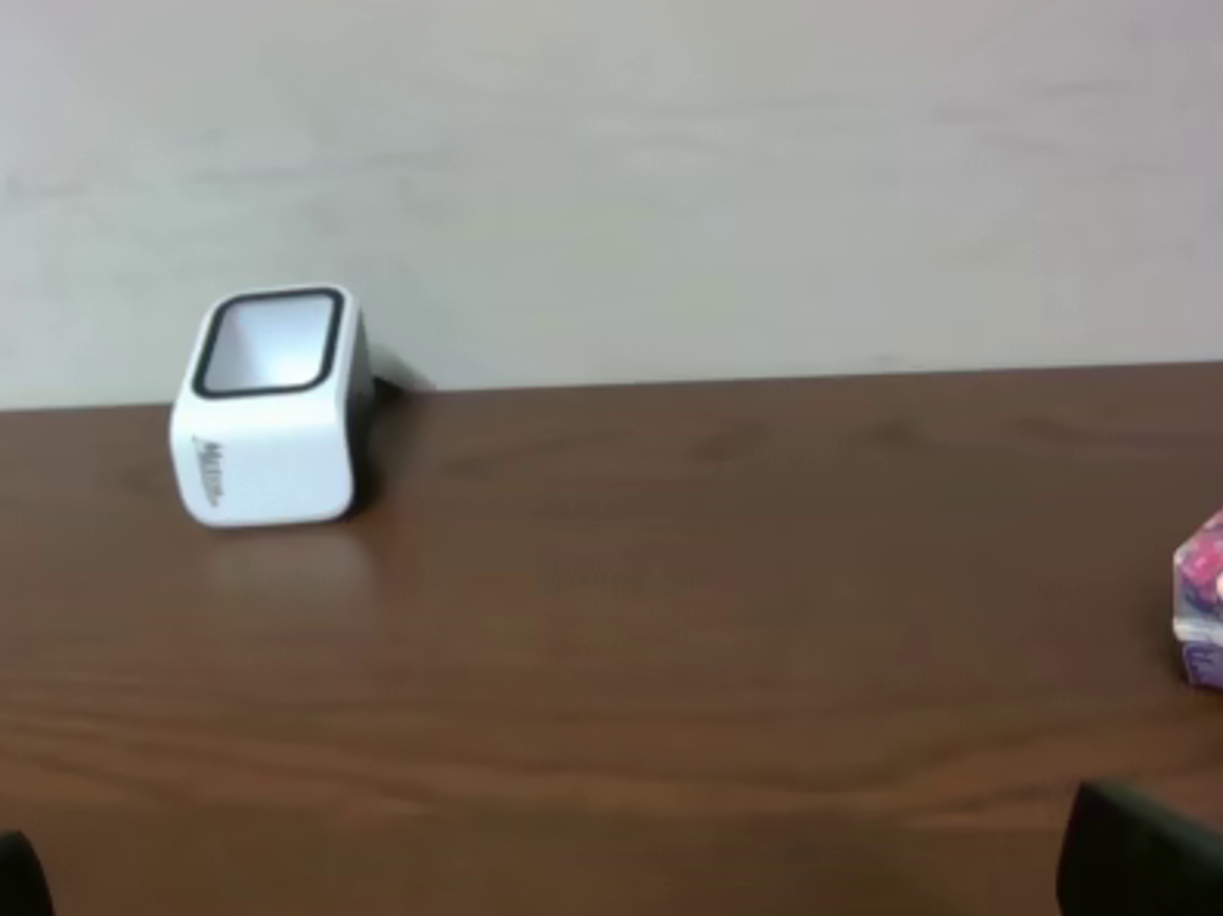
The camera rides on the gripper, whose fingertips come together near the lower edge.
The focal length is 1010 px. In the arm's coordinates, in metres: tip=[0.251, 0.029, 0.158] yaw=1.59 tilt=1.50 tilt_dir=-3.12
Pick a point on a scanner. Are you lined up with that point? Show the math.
Scanner: pixel (274, 403)
Where the gripper would land if lowered straight down: below the image
Offset right in the image ≈ -0.132 m
Offset up in the image ≈ 0.384 m
Image right, in the arm's axes = (cos(yaw), sin(yaw)) = (cos(1.59), sin(1.59)) = (-0.019, 1.000)
Image up, in the arm's axes = (-sin(yaw), cos(yaw)) = (-1.000, -0.019)
Move = offset right × image right + offset up × image up = -0.132 × (-0.019, 1.000) + 0.384 × (-1.000, -0.019) = (-0.381, -0.139) m
Goal = tip + move = (0.251, 0.029) + (-0.381, -0.139) = (-0.130, -0.110) m
Distance to move = √((-0.381)² + (-0.139)²) = 0.406 m
Lined up (within 0.02 m)? 0.406 ≥ 0.02, so no
